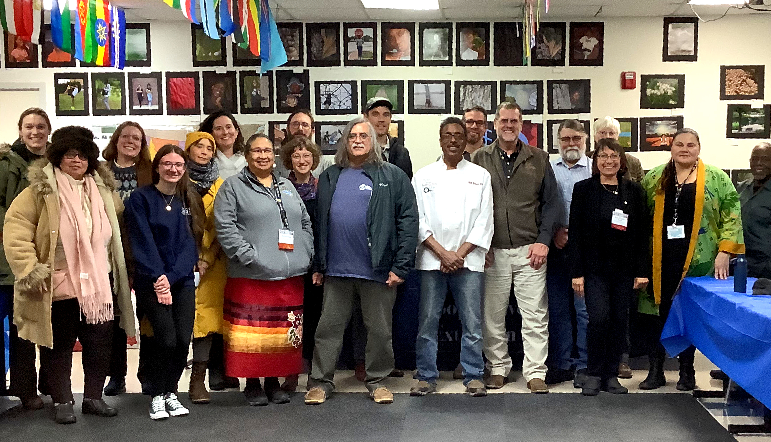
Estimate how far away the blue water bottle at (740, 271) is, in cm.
341.6
